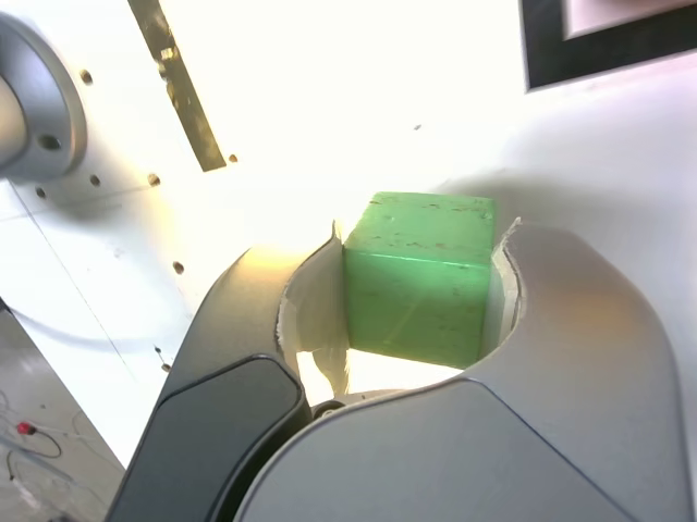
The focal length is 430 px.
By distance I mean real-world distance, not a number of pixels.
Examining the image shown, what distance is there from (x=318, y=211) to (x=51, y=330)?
0.318 m

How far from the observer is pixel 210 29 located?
0.223 m

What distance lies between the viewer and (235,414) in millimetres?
66

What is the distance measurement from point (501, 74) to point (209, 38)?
5.95 inches

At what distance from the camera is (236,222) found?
0.913ft

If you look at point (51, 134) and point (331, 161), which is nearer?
point (331, 161)

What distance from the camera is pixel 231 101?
0.239 meters

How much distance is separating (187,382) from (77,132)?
0.268 m

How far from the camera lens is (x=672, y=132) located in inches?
7.34

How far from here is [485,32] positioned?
0.617ft

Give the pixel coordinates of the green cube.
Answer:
(419, 277)

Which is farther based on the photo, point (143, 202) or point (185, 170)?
point (143, 202)

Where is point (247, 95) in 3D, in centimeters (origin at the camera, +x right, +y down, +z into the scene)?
(-5.4, -9.2, 23.4)

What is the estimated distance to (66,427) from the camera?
2.158 meters

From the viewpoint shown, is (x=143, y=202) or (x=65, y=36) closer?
(x=65, y=36)

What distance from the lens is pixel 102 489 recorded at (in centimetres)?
239.6

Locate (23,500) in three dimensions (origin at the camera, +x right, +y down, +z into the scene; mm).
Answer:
(-2110, 1568, 2767)

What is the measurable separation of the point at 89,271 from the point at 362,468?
36.0 cm
